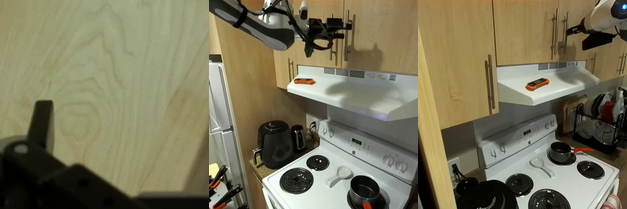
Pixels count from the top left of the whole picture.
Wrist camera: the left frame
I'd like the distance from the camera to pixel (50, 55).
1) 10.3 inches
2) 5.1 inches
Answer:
1) 10.3 inches
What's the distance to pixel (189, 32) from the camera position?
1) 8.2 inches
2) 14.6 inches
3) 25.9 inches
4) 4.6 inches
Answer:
1) 8.2 inches
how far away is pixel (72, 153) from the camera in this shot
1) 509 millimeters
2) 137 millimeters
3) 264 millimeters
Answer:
3) 264 millimeters
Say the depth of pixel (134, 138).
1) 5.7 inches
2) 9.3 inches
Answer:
2) 9.3 inches
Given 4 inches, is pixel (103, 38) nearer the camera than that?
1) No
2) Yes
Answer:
1) No
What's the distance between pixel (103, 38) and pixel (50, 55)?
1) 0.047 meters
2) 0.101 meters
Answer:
1) 0.047 meters
